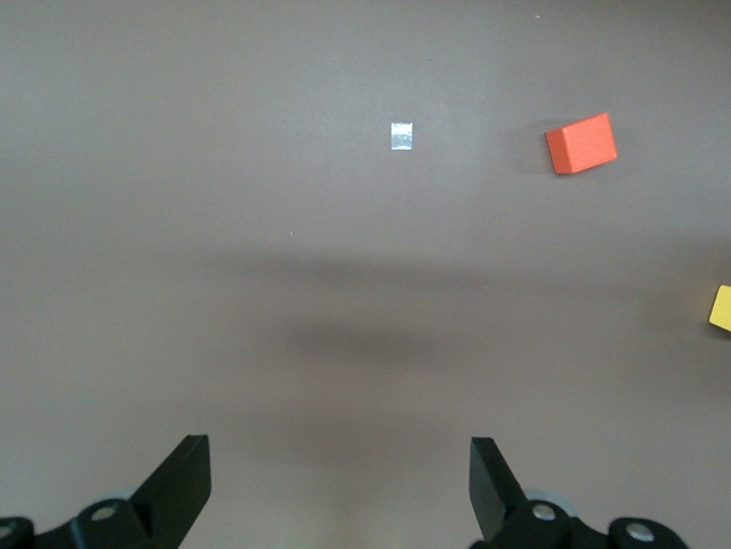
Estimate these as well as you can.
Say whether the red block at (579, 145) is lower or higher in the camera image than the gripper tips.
Higher
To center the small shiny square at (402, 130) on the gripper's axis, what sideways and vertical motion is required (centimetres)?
4.8 centimetres to the right, 20.0 centimetres up
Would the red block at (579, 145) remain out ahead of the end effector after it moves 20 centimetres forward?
Yes
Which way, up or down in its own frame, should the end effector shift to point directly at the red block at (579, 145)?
Up
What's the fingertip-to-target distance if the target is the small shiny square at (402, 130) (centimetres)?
41.3 centimetres
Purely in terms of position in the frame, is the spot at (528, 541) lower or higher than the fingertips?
Lower
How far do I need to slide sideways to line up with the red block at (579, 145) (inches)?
9.1 inches to the right
